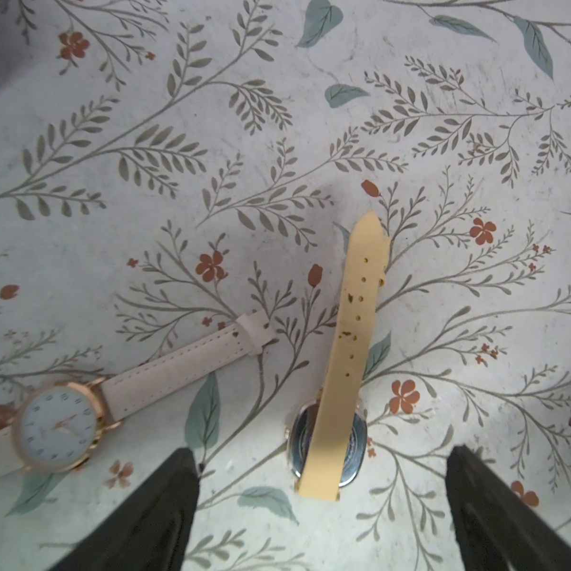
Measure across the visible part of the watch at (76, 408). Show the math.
True size ≈ 2.7 cm
Endpoints: (65, 380), (93, 449)
Size in pixels = √((93 − 65)² + (449 − 380)²) = 74 px
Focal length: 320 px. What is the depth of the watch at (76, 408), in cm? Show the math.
Depth = focal length × true size / size in pixels = 320 × 2.7 / 74 = 11.7 cm
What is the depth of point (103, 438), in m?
0.12
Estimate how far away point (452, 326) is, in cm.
14.9
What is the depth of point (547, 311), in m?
0.16
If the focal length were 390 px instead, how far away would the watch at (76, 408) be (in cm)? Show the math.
Depth = focal length × true size / size in pixels = 390 × 2.7 / 74 = 14.2 cm
